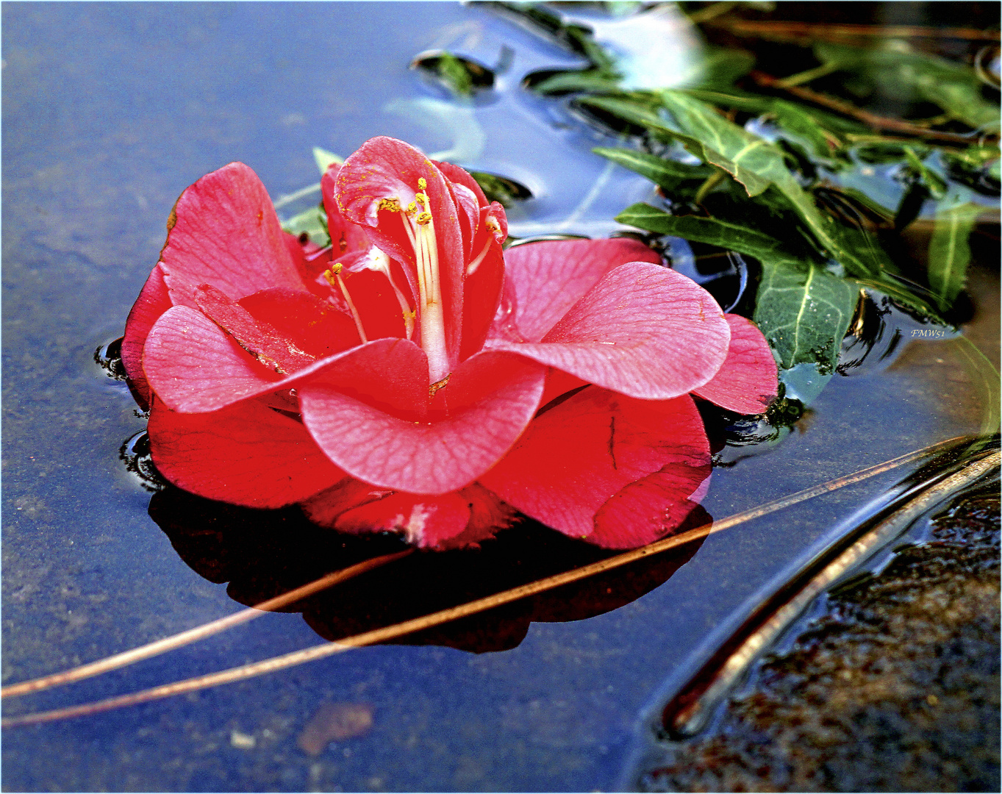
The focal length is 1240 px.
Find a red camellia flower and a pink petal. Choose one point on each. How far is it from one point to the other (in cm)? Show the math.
Red camellia flower: at (428, 363), depth ≈ 18.3 cm
Pink petal: at (237, 374), depth ≈ 18.1 cm
Difference across the image ≈ 2.8 cm
Depth difference = 18.3 - 18.1 = 0.2 cm
Straight-line distance = √(difference across the image² + depth difference²) = √(2.8² + 0.2²) = 2.8 cm
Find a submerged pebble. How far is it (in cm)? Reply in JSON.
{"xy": [334, 725], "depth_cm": 17.2}
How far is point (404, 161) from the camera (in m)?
0.20
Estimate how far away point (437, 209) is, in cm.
19.5
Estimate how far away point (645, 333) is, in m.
0.18
